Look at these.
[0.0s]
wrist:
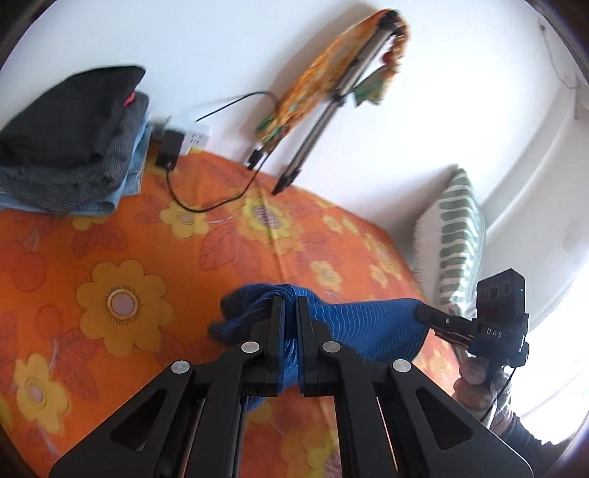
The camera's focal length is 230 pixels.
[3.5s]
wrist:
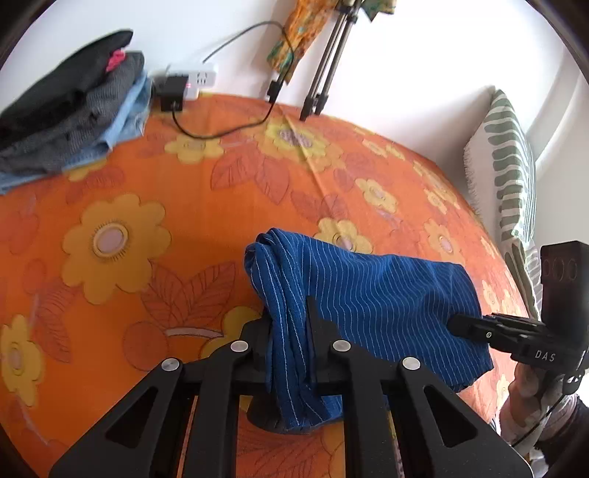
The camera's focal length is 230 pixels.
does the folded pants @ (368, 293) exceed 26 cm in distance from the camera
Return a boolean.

false

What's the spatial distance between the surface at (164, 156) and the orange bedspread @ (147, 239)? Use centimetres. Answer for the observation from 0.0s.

It's about 16.1 cm.

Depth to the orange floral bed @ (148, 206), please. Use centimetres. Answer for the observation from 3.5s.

Looks like 16.8 cm.

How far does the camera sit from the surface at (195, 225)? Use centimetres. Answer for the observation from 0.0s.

Its depth is about 29.7 cm.

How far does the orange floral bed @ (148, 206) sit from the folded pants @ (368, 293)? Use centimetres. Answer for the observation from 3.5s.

They're about 19.6 cm apart.

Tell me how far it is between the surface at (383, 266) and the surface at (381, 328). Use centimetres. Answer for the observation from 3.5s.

Best guess: 5.1 cm.

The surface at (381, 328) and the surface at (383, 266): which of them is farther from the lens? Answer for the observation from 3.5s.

The surface at (383, 266) is further.

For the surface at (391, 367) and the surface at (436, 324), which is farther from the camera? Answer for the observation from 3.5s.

I'd go with the surface at (436, 324).

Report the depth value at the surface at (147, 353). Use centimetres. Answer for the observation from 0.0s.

About 15.5 cm from the camera.

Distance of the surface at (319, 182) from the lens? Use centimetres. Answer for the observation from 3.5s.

The depth is 26.7 cm.

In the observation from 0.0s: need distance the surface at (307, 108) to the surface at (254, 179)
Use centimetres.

Just about 19.6 cm.

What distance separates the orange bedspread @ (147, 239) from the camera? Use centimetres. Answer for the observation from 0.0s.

About 23.5 cm.

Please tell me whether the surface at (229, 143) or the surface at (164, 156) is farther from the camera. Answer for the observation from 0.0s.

The surface at (229, 143) lies farther out.

